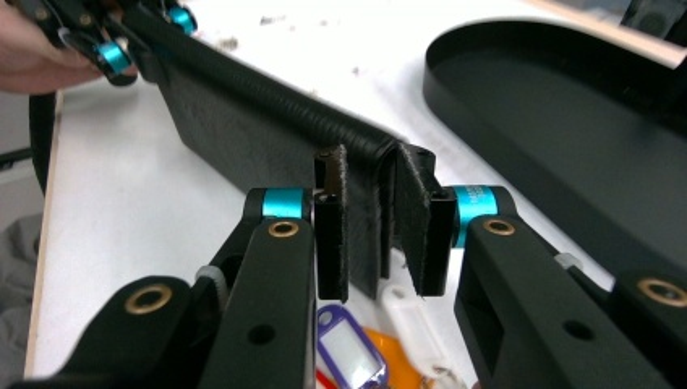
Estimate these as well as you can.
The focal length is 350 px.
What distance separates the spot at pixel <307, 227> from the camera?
Maybe 74 millimeters.

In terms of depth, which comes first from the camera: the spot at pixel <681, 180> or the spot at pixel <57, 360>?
The spot at pixel <57, 360> sits closer.

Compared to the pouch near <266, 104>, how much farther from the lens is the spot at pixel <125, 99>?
Around 176 millimeters deeper.

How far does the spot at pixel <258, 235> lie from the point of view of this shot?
Its depth is about 71 millimeters.

